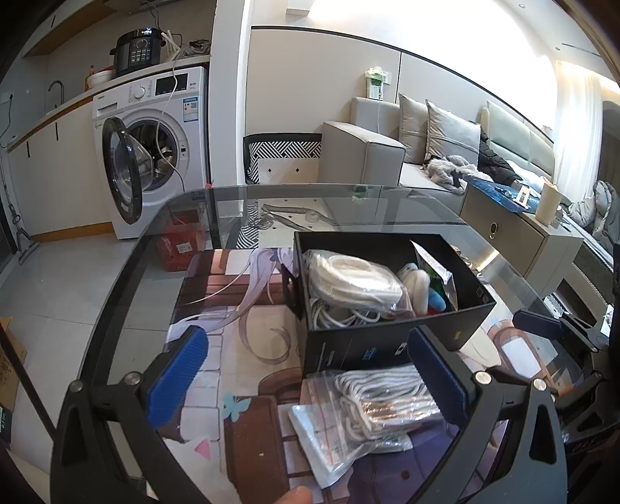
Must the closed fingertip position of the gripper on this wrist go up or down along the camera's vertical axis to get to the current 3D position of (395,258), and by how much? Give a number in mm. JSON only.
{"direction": "up", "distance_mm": 34}

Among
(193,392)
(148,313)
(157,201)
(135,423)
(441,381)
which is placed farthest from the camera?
(157,201)

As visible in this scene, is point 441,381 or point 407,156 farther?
point 407,156

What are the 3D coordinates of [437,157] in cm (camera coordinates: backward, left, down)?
(-110.8, -72.2, -56.0)

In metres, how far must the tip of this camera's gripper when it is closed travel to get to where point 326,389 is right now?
0.09

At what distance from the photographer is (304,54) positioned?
1115 millimetres

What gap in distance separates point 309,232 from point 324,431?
7.14 inches

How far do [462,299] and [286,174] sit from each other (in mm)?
1571

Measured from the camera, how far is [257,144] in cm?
142.1

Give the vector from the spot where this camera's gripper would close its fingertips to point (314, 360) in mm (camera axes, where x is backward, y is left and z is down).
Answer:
(-38, -5, 43)

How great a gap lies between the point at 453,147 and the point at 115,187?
184.8 cm

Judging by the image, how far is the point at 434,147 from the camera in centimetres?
116.9

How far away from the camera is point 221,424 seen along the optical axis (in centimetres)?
14.4

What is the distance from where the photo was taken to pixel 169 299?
24.2cm

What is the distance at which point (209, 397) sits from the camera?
0.531 feet

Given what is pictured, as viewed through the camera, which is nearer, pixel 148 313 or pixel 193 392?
pixel 193 392

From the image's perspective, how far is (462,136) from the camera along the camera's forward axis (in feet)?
3.68

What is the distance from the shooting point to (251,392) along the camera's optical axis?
17.2 cm

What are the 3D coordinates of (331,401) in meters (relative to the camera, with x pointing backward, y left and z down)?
(-0.169, -0.019, 0.117)

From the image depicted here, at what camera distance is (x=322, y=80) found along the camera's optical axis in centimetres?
124.2

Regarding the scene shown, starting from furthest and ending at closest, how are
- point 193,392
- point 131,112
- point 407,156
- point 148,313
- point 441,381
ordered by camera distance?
1. point 407,156
2. point 131,112
3. point 148,313
4. point 193,392
5. point 441,381

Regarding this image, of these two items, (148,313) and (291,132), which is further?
(291,132)

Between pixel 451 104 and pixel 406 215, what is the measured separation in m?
1.72

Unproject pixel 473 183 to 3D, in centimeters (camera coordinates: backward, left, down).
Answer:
(-72.7, -63.9, -28.8)

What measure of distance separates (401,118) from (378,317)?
5.049 ft

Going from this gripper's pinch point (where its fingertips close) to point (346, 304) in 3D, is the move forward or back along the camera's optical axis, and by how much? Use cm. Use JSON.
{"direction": "forward", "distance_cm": 4.0}

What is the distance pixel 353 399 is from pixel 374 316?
67 millimetres
